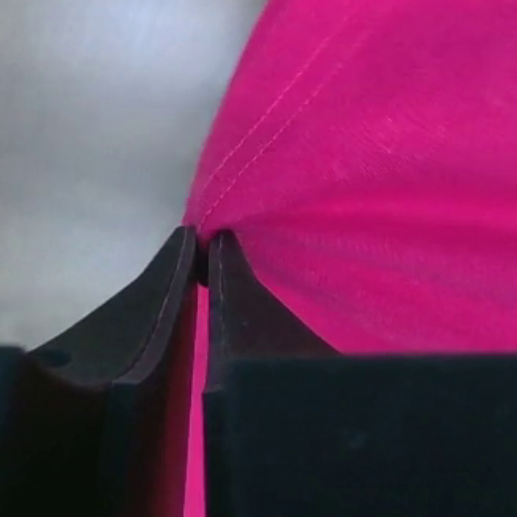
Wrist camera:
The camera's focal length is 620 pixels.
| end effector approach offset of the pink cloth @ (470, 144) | 2.8 centimeters |
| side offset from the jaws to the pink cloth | right: 7.0 centimeters |
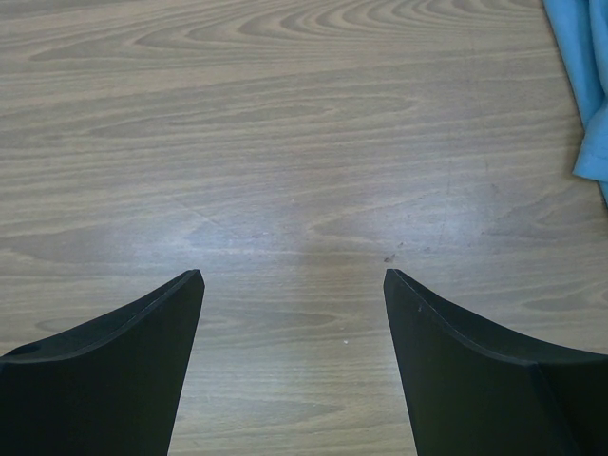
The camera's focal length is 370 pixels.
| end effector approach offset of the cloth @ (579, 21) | 21.2 centimeters |
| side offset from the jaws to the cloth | right: 21.0 centimeters |
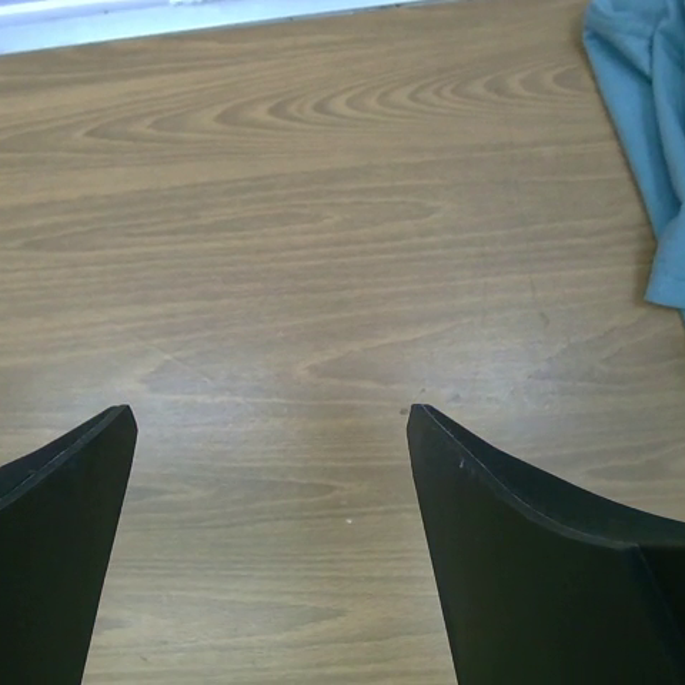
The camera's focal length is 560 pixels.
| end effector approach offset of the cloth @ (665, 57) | 24.7 centimeters |
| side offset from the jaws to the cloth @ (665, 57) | right: 22.3 centimeters |
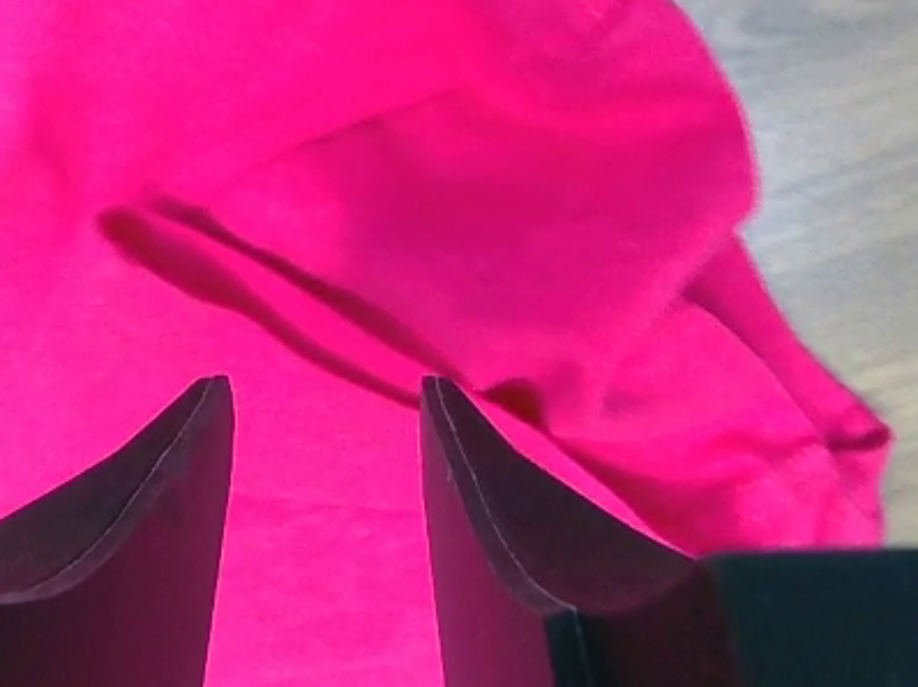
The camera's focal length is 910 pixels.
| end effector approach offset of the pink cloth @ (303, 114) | 7.1 centimeters |
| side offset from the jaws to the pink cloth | left: 0.5 centimeters |
